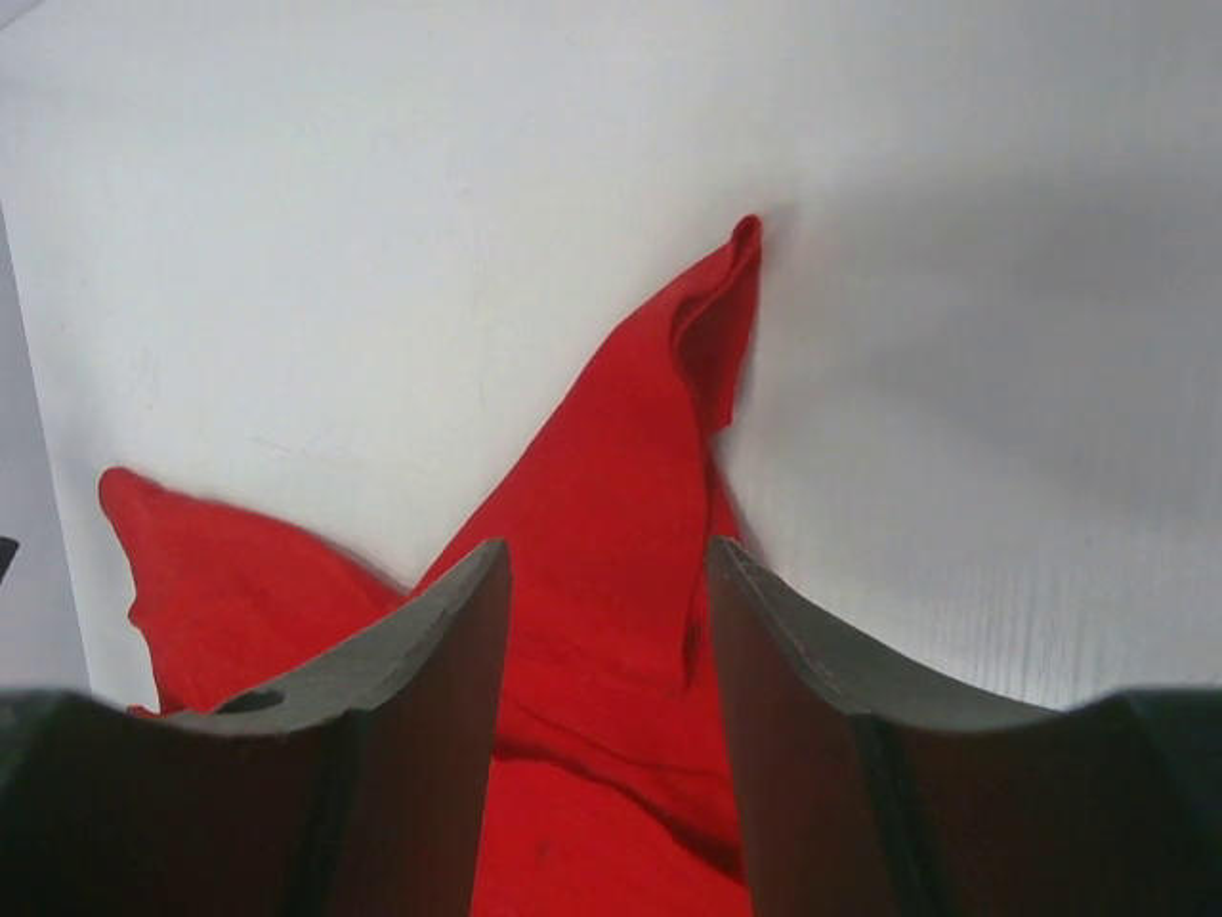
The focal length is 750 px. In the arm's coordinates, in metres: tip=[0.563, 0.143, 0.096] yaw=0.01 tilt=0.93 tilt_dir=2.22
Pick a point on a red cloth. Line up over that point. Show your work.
Red cloth: pixel (608, 820)
Where the gripper would land: (778, 493)
Offset right in the image ≈ -0.060 m
Offset up in the image ≈ -0.127 m
Image right, in the arm's axes = (cos(yaw), sin(yaw)) = (cos(0.01), sin(0.01)) = (1.000, 0.010)
Image up, in the arm's axes = (-sin(yaw), cos(yaw)) = (-0.010, 1.000)
Move = offset right · image right + offset up · image up = -0.060 · (1.000, 0.010) + (-0.127) · (-0.010, 1.000) = (-0.059, -0.128) m
Goal = tip + move = (0.563, 0.143) + (-0.059, -0.128) = (0.504, 0.015) m
Distance to move = √((-0.059)² + (-0.128)²) = 0.141 m
Already lined up (within 0.02 m)? 0.141 ≥ 0.02, so no
